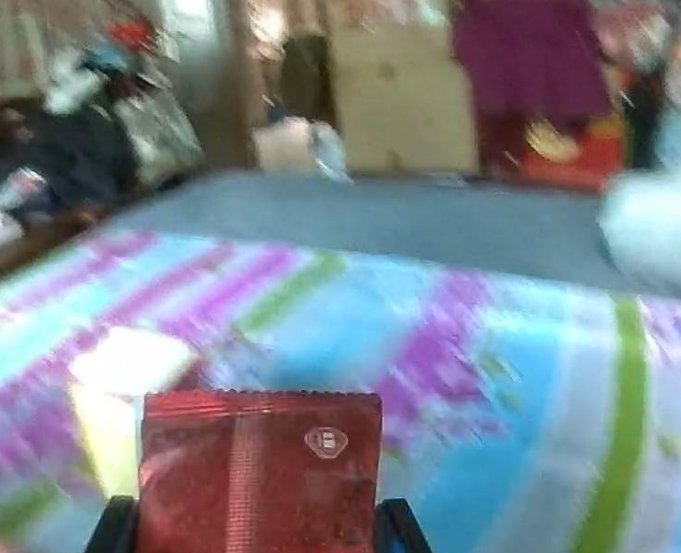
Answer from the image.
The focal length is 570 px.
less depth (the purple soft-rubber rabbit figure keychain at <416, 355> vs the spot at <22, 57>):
Purple soft-rubber rabbit figure keychain not found.
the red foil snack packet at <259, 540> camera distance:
10 centimeters.
